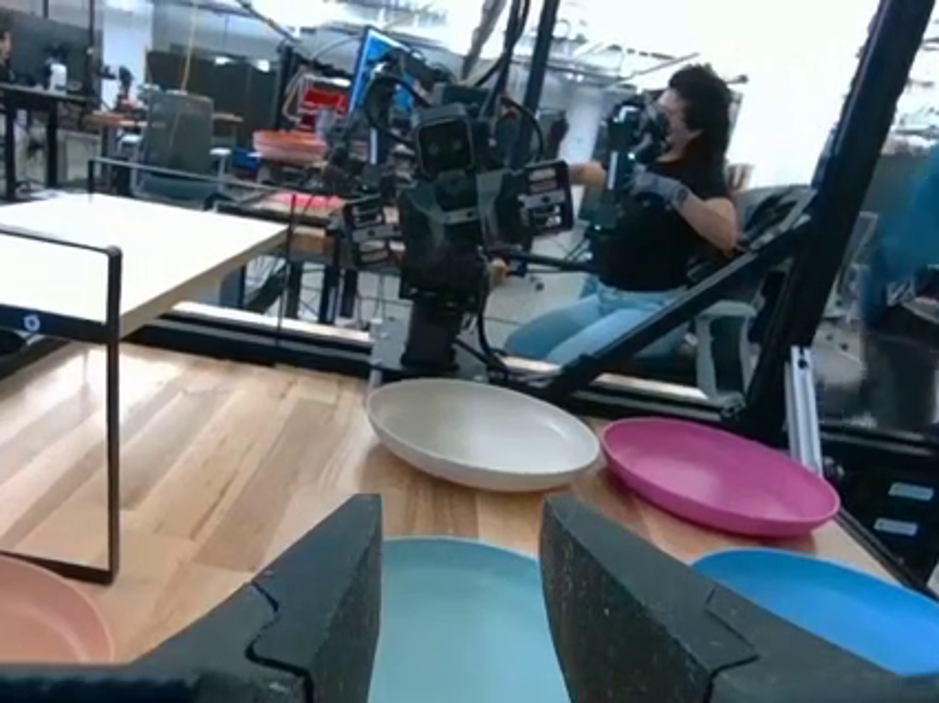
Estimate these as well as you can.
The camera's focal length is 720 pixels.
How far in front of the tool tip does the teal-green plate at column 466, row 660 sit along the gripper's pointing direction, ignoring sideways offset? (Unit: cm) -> Still 20.2 cm.
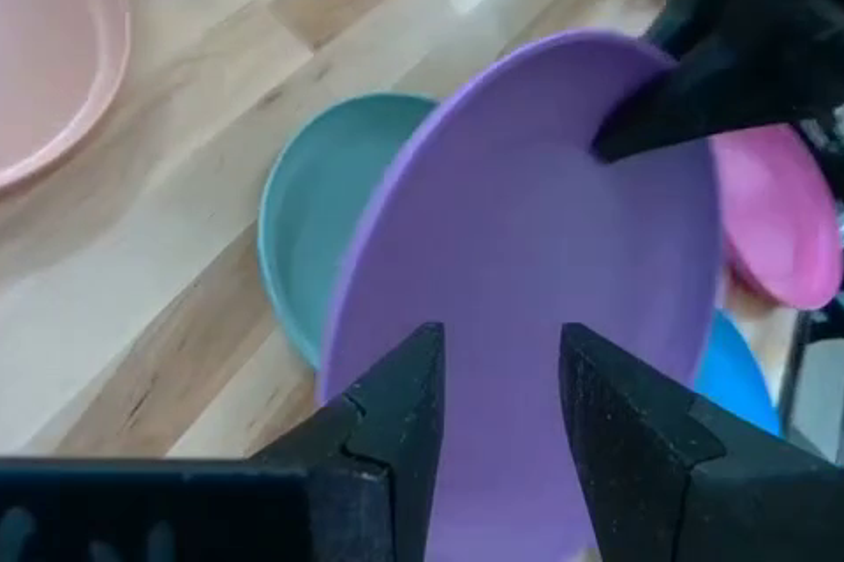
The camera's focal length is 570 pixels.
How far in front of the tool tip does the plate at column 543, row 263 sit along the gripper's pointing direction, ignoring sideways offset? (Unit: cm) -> Still 10.4 cm.
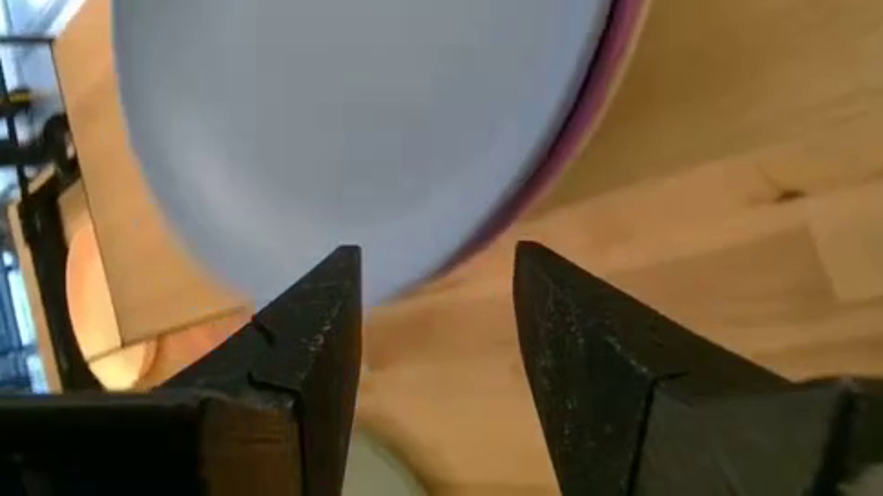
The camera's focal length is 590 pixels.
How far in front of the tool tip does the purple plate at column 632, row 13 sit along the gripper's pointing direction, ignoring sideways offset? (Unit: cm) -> Still 1.9 cm.
